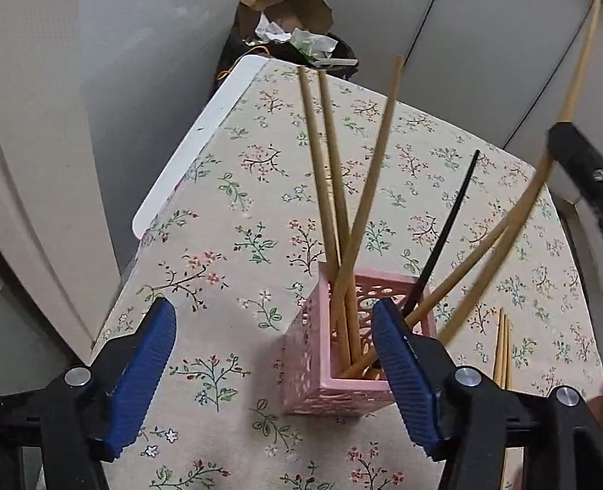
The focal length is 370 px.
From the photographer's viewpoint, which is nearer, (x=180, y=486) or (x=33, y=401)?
(x=33, y=401)

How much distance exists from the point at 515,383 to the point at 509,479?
10.6 cm

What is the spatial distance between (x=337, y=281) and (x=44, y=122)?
17.1 centimetres

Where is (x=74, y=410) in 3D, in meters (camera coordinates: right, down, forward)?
(-0.047, 0.037, 0.062)

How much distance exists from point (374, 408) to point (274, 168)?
0.853ft

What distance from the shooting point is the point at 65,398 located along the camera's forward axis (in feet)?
0.21

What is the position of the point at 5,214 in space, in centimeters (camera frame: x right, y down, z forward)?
(-11.4, -0.9, 10.8)

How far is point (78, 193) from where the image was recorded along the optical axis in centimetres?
16.8

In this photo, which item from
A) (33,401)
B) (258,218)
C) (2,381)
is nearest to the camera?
(33,401)

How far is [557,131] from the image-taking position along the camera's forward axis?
0.445ft

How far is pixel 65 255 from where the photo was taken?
6.70 inches

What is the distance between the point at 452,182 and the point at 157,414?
44.9cm

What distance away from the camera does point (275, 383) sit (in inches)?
10.48

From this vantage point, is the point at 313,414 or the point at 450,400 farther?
the point at 313,414

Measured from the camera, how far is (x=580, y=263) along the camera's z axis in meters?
0.99

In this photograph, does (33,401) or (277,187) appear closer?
(33,401)

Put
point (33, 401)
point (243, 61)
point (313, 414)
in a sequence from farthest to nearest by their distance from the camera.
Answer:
point (243, 61) > point (313, 414) > point (33, 401)

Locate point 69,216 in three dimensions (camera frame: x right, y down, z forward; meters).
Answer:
(-0.121, -0.013, 0.164)

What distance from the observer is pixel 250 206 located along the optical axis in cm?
34.9

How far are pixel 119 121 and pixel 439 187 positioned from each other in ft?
1.40

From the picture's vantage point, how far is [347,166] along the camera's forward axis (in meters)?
0.43

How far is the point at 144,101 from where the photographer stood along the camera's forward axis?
1.467 ft

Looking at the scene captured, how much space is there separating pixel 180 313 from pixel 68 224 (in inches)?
4.88
